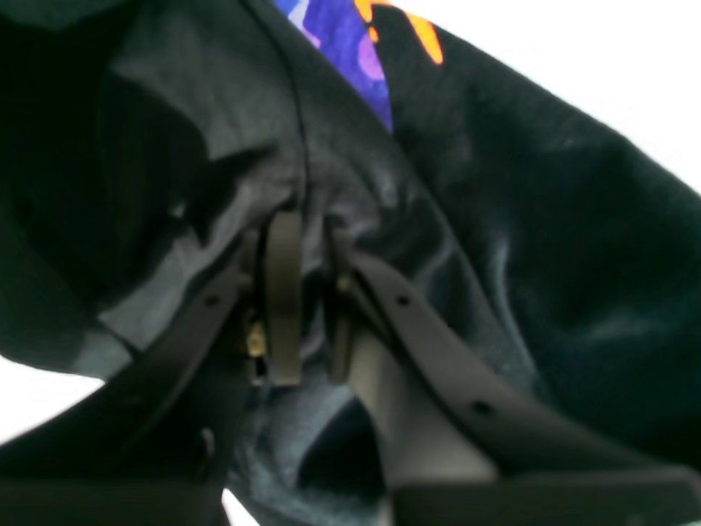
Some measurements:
<question>How far is the spot at [550, 435] from where the picture was taken?</question>
<answer>5.6 cm.</answer>
<question>In this picture, how far from the camera is the spot at [520, 448]?</question>
<answer>Its depth is about 5.2 cm.</answer>
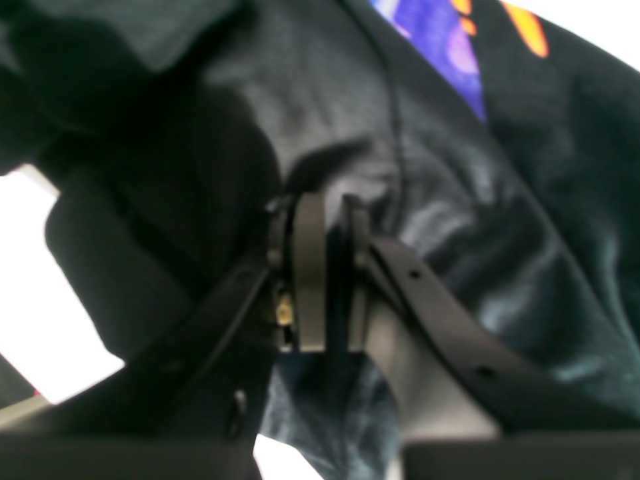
<question>How far is the spot at [541, 179] from where the picture was taken?</question>
<answer>12.3 cm.</answer>
<question>In this picture, how far from the camera is the spot at [548, 115]?</question>
<answer>Its depth is about 12.1 cm.</answer>
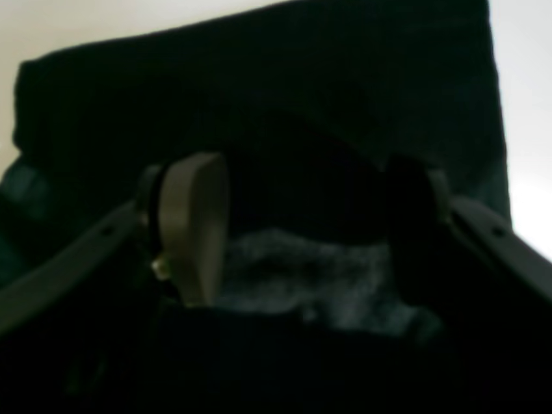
<question>How far is the spot at [522, 44] from where the picture was taken?</question>
<answer>13.7 cm.</answer>
<question>In this picture, how far from the camera is the spot at [119, 28]?</question>
<answer>Its depth is about 17.8 cm.</answer>
